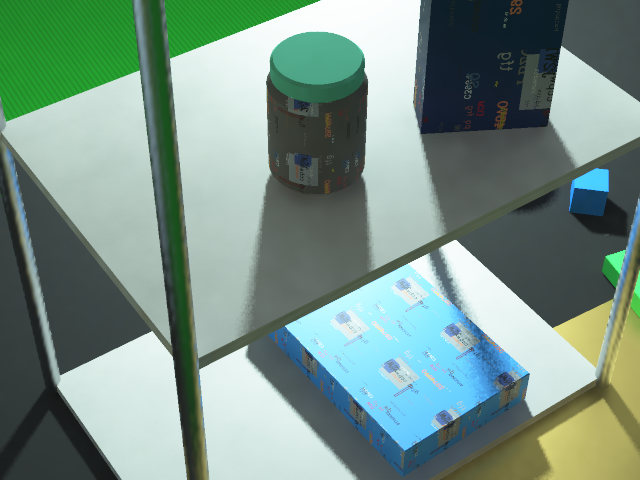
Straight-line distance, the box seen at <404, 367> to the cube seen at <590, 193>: 320 millimetres.
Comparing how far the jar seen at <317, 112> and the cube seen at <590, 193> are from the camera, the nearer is the jar.
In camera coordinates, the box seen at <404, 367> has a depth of 1094 millimetres.
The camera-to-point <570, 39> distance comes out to 1526 millimetres.
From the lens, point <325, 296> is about 807 millimetres away.
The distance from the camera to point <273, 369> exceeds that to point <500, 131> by 215 millimetres.
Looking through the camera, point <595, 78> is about 970 millimetres away.
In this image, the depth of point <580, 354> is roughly 1153 millimetres.
